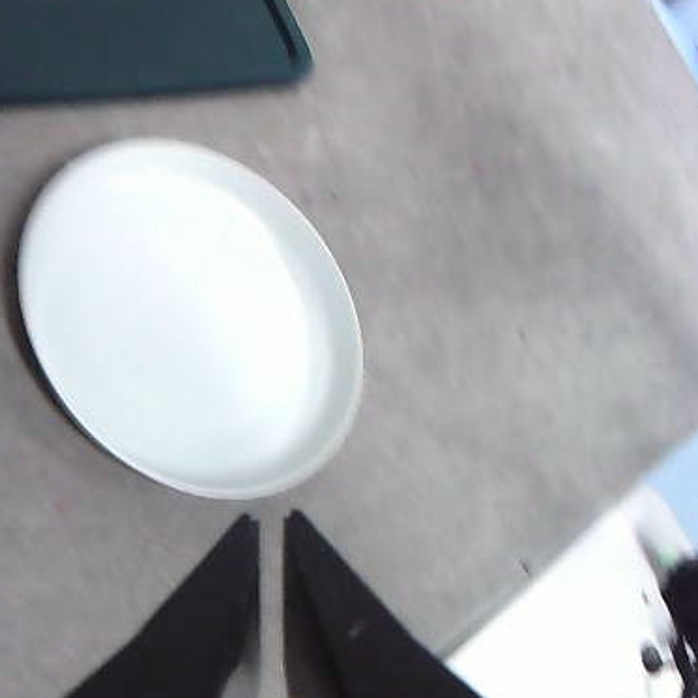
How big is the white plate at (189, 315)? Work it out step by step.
True size ~ 18.6 cm
Edge pixels: (82, 157), (298, 481)
Size in pixels = sqrt((298 - 82)**2 + (481 - 157)**2) = 389 px
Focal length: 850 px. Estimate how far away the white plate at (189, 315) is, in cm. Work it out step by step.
Distance from the camera = focal length * true size / size in pixels = 850 * 18.6 / 389 = 40.6 cm
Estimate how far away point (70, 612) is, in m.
0.334
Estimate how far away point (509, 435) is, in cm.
52.8
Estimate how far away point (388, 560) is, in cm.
43.5
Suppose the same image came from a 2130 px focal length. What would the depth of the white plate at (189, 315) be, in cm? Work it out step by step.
Distance from the camera = focal length * true size / size in pixels = 2130 * 18.6 / 389 = 101.8 cm
